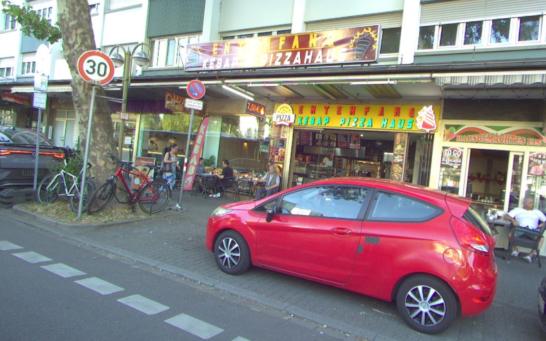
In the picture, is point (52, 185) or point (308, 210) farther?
point (52, 185)

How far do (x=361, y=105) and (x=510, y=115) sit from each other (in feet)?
11.9

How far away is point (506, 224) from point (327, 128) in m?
5.26

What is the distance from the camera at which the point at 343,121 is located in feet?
33.4

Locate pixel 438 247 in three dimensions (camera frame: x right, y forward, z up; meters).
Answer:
(1.68, 3.53, -0.75)

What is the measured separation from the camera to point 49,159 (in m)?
7.80

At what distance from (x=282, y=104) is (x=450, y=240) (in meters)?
8.49

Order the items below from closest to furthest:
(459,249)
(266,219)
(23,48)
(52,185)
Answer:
(459,249)
(266,219)
(52,185)
(23,48)

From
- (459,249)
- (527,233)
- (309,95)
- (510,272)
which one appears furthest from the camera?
(309,95)

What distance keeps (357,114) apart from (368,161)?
5959 millimetres

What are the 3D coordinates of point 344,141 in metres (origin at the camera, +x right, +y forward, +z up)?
(2.78, 13.71, 1.07)

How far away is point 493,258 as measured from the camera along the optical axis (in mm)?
3548

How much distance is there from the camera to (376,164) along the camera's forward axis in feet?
49.3

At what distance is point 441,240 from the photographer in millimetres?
3540

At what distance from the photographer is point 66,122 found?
735 inches

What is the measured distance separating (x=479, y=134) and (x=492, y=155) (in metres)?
4.36

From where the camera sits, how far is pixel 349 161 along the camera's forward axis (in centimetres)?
1590

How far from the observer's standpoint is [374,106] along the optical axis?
9.71 meters

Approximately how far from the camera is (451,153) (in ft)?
28.3

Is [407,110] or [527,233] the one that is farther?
[407,110]

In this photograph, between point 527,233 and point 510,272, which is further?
point 527,233

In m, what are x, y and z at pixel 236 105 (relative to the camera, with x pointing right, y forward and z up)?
(-1.23, 12.43, 2.15)

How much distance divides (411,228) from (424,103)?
6329mm
